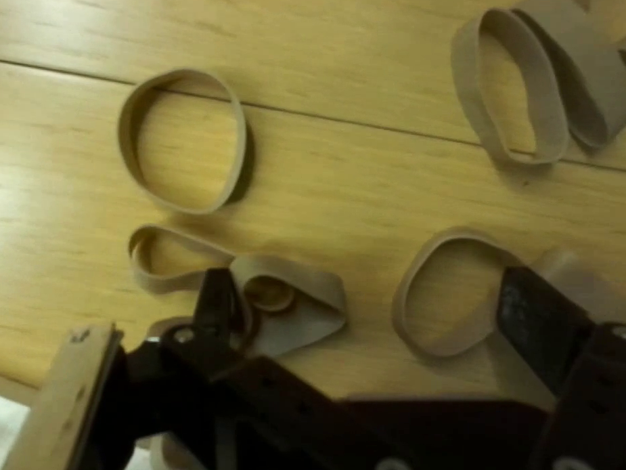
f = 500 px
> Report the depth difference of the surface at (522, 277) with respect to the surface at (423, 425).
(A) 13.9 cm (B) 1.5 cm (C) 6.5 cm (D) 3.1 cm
C
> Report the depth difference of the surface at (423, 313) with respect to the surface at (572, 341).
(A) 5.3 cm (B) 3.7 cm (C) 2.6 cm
A
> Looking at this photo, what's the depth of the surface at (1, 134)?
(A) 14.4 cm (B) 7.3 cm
A
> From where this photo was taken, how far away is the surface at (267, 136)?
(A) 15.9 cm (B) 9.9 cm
A
